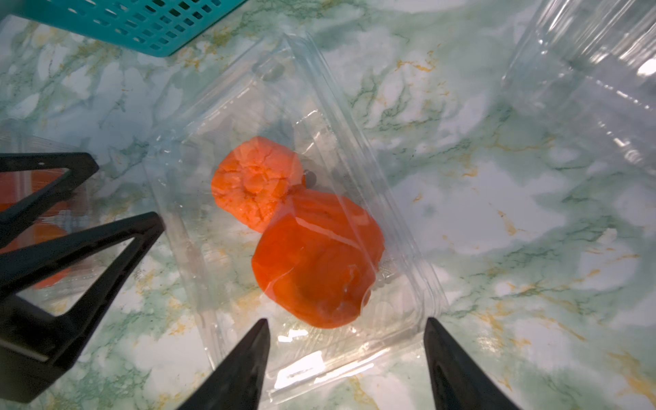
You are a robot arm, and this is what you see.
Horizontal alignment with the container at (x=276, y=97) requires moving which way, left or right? left
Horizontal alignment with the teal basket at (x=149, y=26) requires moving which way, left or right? left
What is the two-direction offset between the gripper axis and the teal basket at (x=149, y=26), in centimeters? 16.9 centimeters to the left, 12.5 centimeters up
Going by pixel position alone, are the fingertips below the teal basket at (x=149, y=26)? yes
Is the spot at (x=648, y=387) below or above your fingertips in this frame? below
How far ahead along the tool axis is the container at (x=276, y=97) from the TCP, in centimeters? about 15.8 centimeters
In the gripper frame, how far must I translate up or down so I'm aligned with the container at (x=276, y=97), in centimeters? 7.3 centimeters up
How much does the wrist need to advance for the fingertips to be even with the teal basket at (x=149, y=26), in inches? about 7.0 inches
